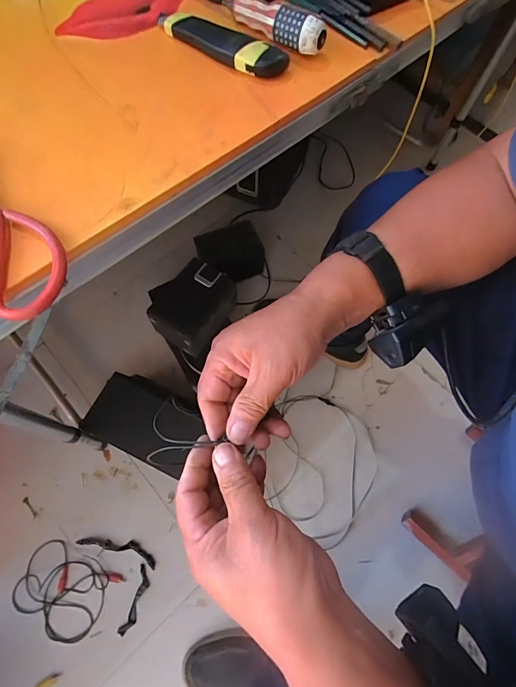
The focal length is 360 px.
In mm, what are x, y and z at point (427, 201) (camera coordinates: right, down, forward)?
(136, -114, 282)

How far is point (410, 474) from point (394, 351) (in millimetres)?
578

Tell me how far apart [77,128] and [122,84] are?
0.064 m

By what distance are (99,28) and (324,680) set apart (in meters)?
0.603

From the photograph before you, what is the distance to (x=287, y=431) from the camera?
0.284 meters

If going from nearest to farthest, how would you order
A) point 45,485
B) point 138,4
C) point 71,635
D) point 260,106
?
1. point 260,106
2. point 138,4
3. point 71,635
4. point 45,485

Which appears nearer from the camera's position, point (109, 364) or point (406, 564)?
point (406, 564)

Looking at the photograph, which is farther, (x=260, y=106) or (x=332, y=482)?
(x=332, y=482)

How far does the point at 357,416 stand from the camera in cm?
80.4

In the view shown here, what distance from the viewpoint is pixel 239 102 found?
1.136ft

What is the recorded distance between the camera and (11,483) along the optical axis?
2.305ft

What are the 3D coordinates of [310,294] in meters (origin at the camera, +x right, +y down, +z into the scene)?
(0.041, -0.039, 0.277)

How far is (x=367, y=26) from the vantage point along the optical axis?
0.382 metres

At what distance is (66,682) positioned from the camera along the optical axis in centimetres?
59.8

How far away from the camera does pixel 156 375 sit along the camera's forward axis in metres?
0.778

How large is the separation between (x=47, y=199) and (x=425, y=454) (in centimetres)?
79.2

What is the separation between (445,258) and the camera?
28.3cm

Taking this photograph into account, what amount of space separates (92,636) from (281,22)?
0.927 m

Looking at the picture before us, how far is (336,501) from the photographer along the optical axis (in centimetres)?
72.7

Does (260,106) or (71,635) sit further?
(71,635)

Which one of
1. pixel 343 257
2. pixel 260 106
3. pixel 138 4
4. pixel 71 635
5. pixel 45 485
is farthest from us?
pixel 45 485

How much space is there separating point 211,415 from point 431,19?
0.501 m

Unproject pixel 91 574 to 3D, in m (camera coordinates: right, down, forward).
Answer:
(-0.300, 0.417, 0.652)
